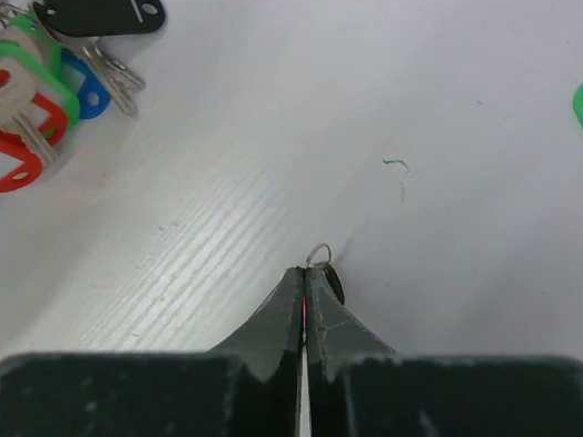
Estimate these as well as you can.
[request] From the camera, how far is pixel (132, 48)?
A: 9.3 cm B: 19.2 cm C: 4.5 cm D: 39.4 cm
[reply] B
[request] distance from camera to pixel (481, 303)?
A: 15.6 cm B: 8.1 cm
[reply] A
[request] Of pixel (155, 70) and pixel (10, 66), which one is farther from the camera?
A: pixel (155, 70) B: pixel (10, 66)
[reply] A
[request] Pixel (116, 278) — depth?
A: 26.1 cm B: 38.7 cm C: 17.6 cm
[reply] C
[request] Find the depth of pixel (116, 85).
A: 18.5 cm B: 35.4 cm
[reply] A
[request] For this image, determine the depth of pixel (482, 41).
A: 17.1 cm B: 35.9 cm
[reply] A
